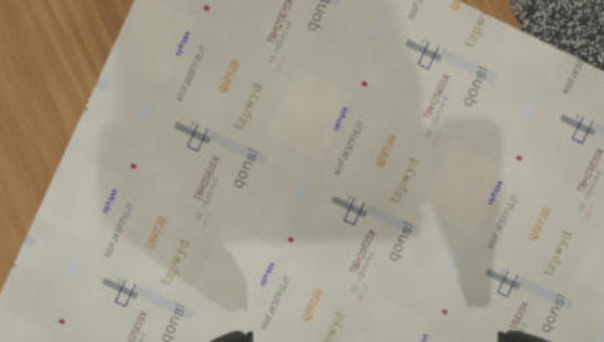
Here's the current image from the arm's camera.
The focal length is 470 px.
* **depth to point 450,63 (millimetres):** 169
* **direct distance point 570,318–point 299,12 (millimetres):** 153
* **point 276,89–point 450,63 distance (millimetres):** 65
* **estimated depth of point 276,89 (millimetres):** 175
